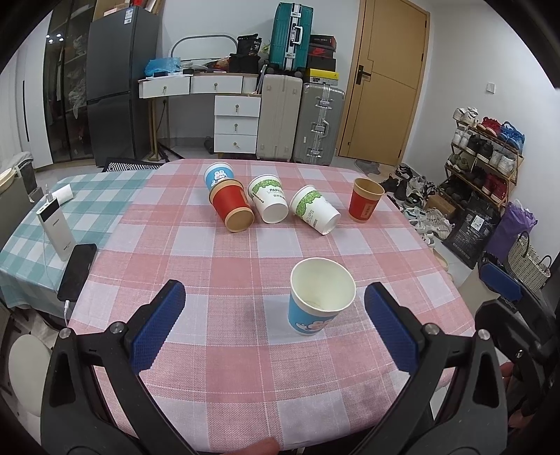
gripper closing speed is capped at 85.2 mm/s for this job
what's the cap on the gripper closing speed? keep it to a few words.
85.2 mm/s

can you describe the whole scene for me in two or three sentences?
a robot gripper with blue-tipped fingers is reaching over a table covered in a checked cloth, with several paper cups on it. behind the table there are suitcases, a white desk with drawers, a dark fridge-like cabinet and a wooden door. a rack full of shoes stands over on the right.

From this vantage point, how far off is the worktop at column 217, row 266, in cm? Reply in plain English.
The depth of the worktop at column 217, row 266 is 34.3 cm.

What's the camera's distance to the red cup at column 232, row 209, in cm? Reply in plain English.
Seen from the camera, the red cup at column 232, row 209 lies at a depth of 39.0 cm.

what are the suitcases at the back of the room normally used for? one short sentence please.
they're used for carrying clothes and belongings when travelling.

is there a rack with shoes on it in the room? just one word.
yes

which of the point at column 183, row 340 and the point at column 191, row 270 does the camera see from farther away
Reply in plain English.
Seen from the camera, of the point at column 183, row 340 and the point at column 191, row 270 the further one is the point at column 191, row 270.

